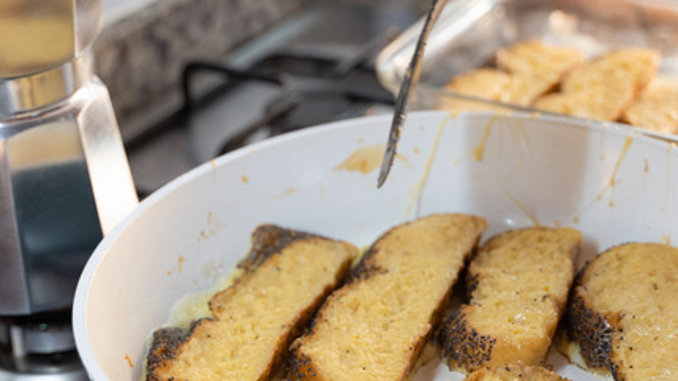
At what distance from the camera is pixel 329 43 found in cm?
118

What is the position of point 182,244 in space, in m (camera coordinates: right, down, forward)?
(-0.10, 0.03, 0.71)

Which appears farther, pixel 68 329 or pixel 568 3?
pixel 568 3

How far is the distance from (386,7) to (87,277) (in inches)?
29.0

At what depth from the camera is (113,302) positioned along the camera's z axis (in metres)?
0.63

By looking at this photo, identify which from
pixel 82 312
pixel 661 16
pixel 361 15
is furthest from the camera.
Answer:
pixel 361 15

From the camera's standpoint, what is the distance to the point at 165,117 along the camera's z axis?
1026 mm

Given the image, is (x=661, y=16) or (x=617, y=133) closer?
(x=617, y=133)

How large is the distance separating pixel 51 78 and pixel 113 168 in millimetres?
80

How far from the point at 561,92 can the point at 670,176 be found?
245 mm

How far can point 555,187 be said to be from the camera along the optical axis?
0.77 metres

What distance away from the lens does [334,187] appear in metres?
0.78

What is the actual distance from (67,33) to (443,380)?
304 mm

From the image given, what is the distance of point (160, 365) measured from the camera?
63cm

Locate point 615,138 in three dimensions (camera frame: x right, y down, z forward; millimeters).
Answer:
(186, -35, 740)

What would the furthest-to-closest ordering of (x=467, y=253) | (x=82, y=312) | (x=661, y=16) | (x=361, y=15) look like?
(x=361, y=15) > (x=661, y=16) > (x=467, y=253) > (x=82, y=312)

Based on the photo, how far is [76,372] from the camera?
734 millimetres

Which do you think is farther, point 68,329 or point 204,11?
point 204,11

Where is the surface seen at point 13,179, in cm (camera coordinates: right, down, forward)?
(-20, -1, 68)

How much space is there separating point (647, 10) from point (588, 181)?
0.32m

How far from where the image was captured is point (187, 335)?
67cm

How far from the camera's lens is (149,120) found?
105 cm

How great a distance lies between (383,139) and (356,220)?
0.06 m
